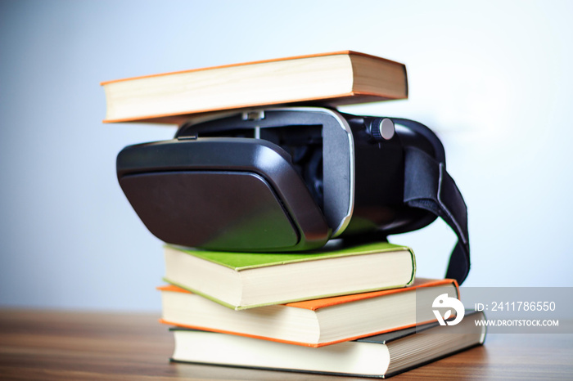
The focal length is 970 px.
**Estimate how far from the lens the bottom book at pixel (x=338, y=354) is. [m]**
Close to 0.609 metres.

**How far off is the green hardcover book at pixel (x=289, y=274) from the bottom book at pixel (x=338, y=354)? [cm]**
Roughly 5.9 centimetres.

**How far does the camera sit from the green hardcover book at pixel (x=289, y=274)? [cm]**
Close to 60.7 centimetres.

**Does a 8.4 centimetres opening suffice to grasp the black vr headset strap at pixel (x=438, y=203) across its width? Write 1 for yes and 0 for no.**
1

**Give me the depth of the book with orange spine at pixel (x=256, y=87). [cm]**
Around 62.8 centimetres.

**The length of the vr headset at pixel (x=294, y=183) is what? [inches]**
Around 8.8 inches, longest side.

